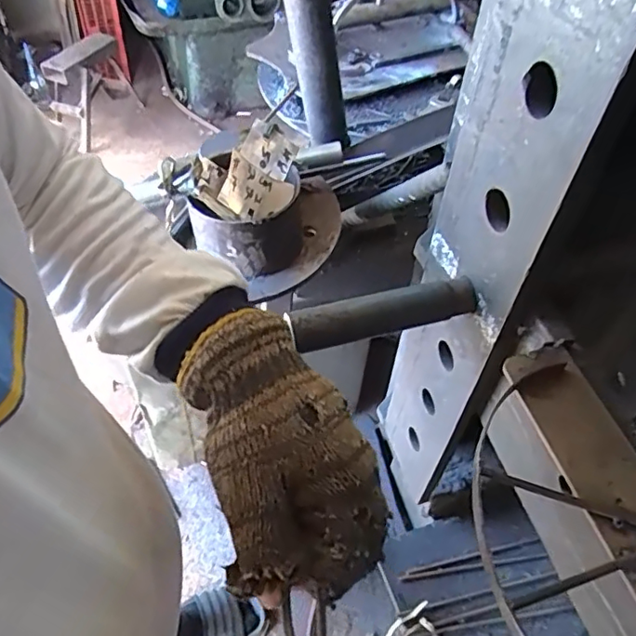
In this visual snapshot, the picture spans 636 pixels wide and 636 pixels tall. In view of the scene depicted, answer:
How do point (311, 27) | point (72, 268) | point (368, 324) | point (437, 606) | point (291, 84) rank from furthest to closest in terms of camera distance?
1. point (291, 84)
2. point (437, 606)
3. point (311, 27)
4. point (368, 324)
5. point (72, 268)

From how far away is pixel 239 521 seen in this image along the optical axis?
29.5 cm

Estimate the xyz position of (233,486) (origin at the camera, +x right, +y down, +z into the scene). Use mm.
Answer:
(-44, 88, 298)

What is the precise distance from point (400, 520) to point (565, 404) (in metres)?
0.60

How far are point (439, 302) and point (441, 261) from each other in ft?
0.26

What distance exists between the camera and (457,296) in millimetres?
470

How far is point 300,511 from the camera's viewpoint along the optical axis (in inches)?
11.75

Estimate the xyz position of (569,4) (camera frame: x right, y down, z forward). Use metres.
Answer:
(0.141, -0.176, 0.315)

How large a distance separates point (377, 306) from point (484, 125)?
16.0 centimetres

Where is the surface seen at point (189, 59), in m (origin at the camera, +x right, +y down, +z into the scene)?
(-0.530, -1.066, 2.329)

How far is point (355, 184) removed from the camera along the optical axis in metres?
0.82

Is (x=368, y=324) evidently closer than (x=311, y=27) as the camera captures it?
Yes

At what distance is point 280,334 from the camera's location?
13.23 inches

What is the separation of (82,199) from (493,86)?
0.944 feet

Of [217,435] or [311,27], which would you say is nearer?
[217,435]

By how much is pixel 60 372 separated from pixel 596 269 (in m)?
0.49

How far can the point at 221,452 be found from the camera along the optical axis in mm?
304

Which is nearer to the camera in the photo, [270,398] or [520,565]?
[270,398]

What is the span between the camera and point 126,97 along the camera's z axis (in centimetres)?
240.0

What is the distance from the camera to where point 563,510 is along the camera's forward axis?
1.602 feet

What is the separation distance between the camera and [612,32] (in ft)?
0.95

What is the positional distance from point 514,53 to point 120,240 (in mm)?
278

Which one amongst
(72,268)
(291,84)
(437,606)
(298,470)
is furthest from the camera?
(291,84)
